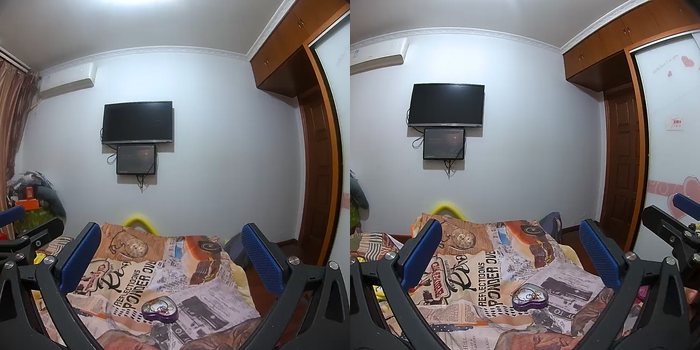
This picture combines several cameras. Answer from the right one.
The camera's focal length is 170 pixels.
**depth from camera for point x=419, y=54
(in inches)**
approximately 45.8 in

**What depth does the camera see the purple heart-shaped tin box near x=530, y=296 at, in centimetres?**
approximately 37.5 cm

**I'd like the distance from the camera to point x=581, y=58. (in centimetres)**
approximately 155.1 cm

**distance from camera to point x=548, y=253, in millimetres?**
approximately 690 mm

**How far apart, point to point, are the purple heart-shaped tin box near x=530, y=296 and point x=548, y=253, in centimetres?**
approximately 32.7 cm

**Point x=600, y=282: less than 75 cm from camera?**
yes

